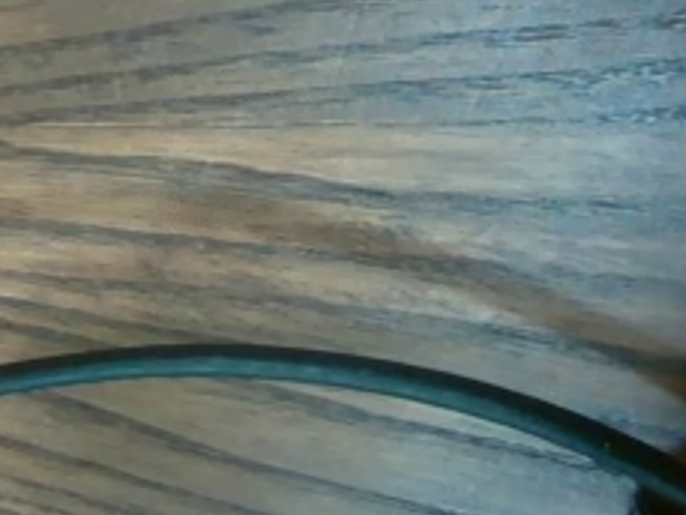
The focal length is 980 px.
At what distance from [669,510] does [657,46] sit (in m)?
0.043

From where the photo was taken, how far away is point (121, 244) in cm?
12.0

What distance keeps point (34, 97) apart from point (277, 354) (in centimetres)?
4.5

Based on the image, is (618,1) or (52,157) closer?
(618,1)

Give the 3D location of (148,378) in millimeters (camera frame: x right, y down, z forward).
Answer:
(-25, 16, 124)

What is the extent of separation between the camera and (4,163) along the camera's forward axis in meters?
0.124

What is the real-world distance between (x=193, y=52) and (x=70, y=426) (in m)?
0.056

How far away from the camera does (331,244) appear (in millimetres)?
110

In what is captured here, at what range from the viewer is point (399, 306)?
0.109 meters

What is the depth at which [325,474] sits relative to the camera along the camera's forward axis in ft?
0.388

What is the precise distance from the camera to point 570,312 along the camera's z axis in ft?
0.335

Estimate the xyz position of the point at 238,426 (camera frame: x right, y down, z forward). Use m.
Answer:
(-0.013, 0.021, 0.121)

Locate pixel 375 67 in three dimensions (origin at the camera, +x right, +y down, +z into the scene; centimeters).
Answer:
(0.3, -2.0, 10.2)

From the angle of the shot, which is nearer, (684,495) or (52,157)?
(684,495)

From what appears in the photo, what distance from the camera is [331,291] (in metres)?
0.111

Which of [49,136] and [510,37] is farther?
[49,136]

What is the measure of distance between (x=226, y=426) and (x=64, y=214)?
0.034 meters

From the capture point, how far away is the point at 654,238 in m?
0.097

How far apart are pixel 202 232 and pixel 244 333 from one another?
0.043 ft

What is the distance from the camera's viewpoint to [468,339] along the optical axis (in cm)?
10.7

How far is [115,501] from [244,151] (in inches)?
2.14
